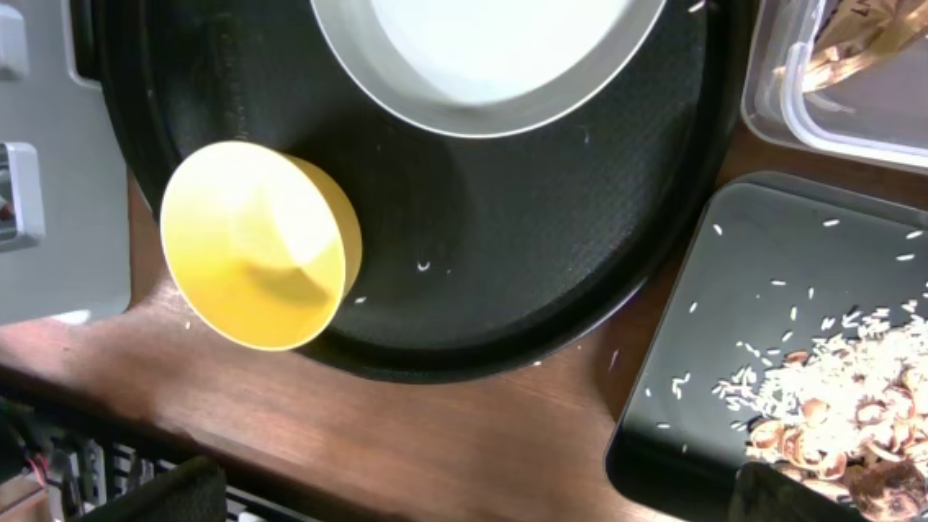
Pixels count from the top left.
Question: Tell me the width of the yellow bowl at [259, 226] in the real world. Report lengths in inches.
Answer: 5

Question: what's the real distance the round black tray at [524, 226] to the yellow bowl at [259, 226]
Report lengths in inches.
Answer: 7

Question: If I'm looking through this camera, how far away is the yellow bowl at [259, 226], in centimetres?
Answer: 34

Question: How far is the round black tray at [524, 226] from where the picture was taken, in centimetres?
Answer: 30

